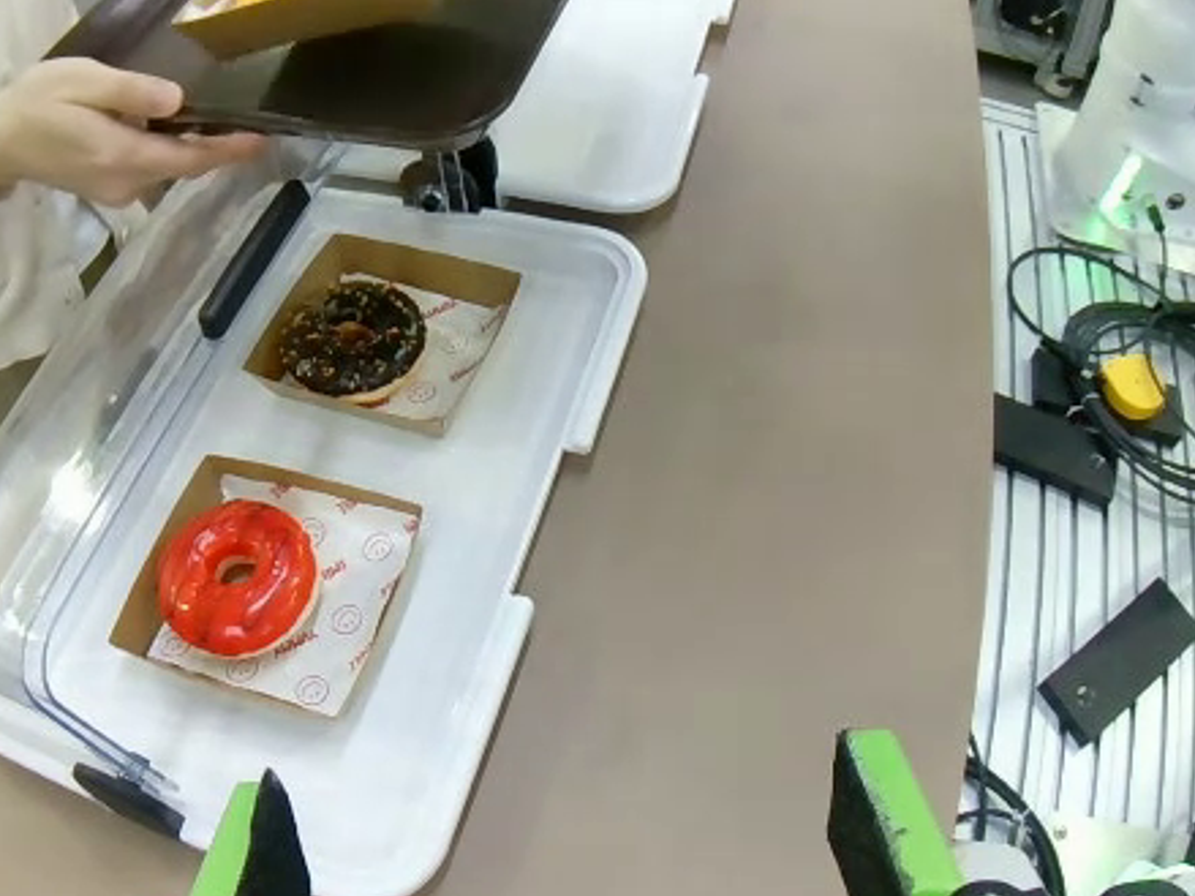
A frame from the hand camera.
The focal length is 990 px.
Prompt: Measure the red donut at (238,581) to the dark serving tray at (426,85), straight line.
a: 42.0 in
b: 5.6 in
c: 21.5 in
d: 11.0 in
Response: d: 11.0 in

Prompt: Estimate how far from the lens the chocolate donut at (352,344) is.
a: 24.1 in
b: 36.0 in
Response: a: 24.1 in

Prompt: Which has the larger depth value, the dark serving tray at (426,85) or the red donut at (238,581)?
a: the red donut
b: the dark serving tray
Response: a: the red donut

